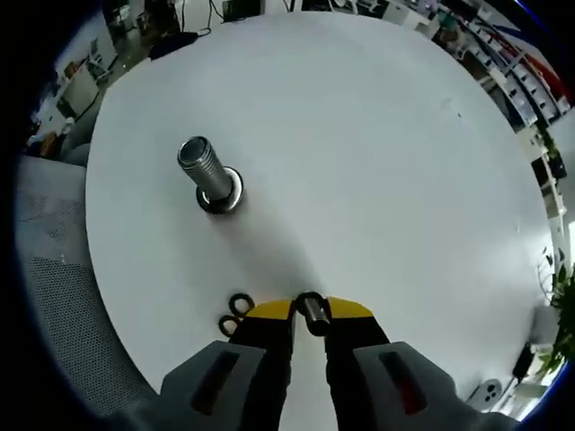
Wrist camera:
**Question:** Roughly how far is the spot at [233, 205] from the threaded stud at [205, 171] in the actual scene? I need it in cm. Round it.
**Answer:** A string stretched from the spot at [233, 205] to the threaded stud at [205, 171] would measure 4 cm.

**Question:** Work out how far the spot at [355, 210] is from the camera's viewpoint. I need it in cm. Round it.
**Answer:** The distance between the lens and the spot at [355, 210] is 15 cm.

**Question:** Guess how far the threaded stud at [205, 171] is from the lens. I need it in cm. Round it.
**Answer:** The camera is separated from the threaded stud at [205, 171] by 9 cm.

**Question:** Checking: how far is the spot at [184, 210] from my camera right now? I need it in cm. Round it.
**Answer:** In this image, the depth of the spot at [184, 210] is roughly 14 cm.

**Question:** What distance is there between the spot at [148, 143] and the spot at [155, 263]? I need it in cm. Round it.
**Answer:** The distance from the spot at [148, 143] to the spot at [155, 263] is 13 cm.

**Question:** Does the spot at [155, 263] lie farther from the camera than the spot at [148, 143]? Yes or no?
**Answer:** no

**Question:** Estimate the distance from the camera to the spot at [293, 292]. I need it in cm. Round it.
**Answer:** The camera sees the spot at [293, 292] at a depth of 13 cm.

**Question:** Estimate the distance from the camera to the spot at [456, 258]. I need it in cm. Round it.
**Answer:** Seen from the camera, the spot at [456, 258] lies at a depth of 15 cm.

